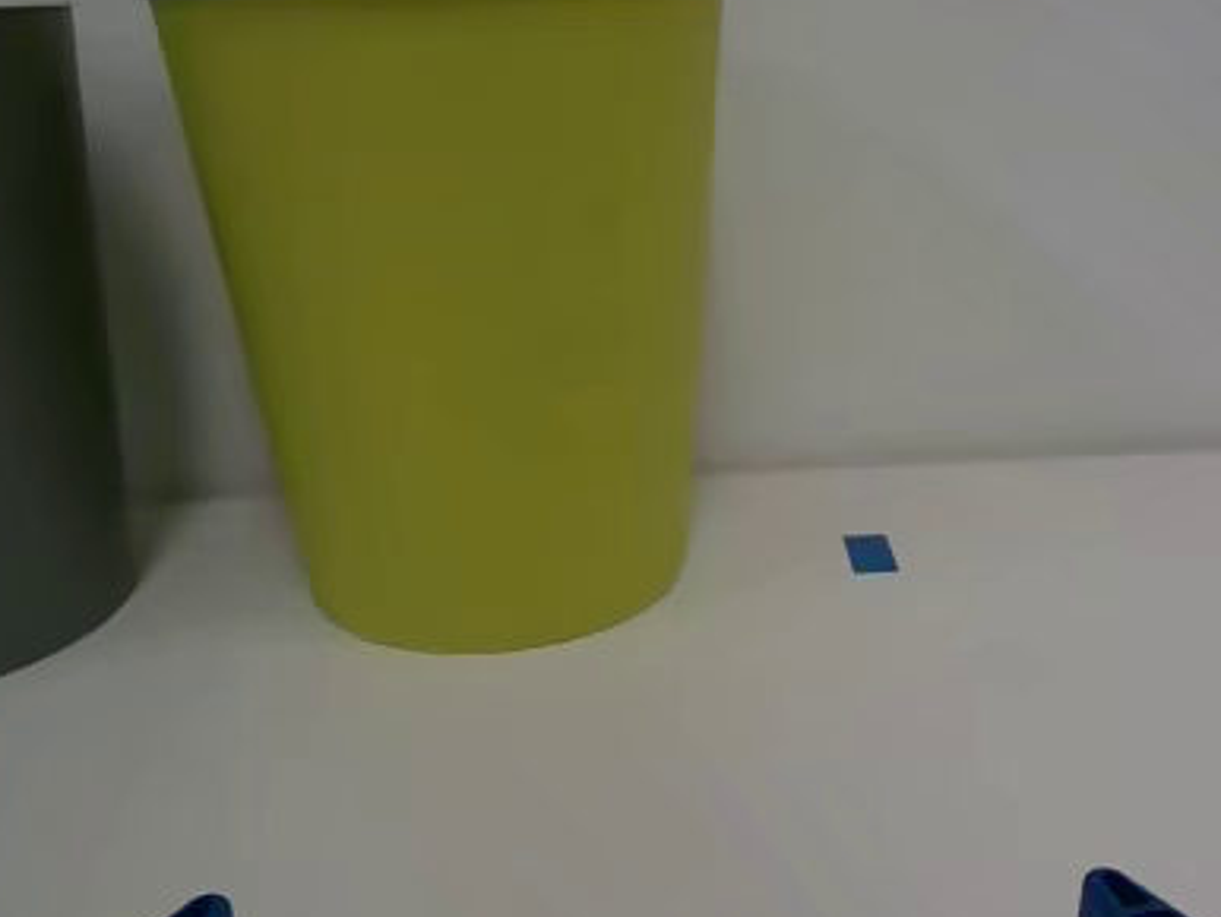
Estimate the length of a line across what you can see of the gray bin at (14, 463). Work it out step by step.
Real size ≈ 22.8 cm
Opposite edges: (20, 11), (20, 665)
Apparent size = 665 - 11 = 654 px
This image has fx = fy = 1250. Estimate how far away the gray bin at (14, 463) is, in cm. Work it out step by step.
Distance from the camera = focal length · real size / apparent size = 1250 · 22.8 / 654 = 43.6 cm
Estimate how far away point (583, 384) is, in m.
0.429
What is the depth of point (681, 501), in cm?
50.3
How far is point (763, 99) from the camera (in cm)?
55.3
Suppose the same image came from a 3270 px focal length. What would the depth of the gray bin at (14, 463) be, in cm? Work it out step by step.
Distance from the camera = focal length · real size / apparent size = 3270 · 22.8 / 654 = 114.0 cm
